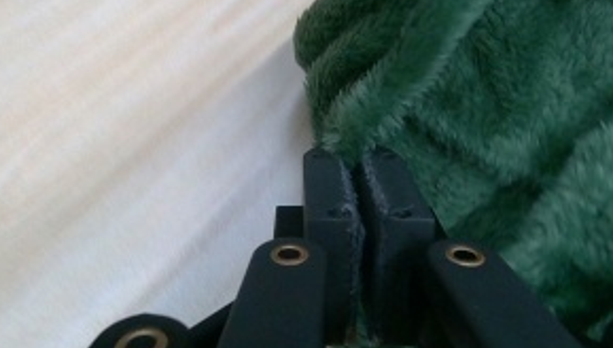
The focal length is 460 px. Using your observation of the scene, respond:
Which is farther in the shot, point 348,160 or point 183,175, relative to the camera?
point 183,175

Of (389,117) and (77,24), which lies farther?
(77,24)

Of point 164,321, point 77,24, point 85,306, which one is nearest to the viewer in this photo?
point 164,321

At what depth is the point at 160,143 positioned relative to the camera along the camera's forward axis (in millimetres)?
150

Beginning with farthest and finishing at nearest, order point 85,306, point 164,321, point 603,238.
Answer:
point 85,306, point 603,238, point 164,321

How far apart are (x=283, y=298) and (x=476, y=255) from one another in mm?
31

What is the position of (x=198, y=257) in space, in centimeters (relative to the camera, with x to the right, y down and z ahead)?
(-3.1, 2.4, 13.3)

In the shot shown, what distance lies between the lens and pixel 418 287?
0.08 metres

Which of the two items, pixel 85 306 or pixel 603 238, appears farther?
pixel 85 306

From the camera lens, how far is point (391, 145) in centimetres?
11.2

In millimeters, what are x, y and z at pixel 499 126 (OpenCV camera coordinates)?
(46, -12, 110)

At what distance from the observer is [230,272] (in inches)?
5.18

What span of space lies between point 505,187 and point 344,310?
55mm

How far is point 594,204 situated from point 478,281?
1.81 inches

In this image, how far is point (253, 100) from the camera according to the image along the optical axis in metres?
0.16

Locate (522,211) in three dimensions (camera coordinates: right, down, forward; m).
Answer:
(0.048, 0.008, 0.103)

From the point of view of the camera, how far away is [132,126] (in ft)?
0.50

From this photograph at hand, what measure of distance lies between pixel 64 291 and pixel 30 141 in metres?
0.05

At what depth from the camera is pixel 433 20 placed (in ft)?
0.28

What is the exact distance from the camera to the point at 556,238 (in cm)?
9.5

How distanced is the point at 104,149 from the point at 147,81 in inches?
1.15

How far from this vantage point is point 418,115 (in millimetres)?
114

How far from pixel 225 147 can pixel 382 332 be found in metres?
0.09
